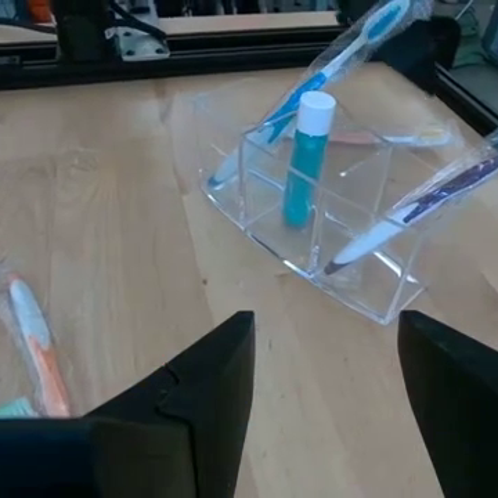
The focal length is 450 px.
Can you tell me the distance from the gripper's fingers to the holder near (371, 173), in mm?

299 mm, roughly.

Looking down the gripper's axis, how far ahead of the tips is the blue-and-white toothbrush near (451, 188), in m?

Something like 0.098 m.

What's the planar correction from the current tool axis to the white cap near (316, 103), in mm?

The gripper should go 9 mm right and 45 mm up.

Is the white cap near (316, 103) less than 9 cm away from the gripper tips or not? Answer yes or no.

No.

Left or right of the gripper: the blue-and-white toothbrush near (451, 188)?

From what I can see, right.

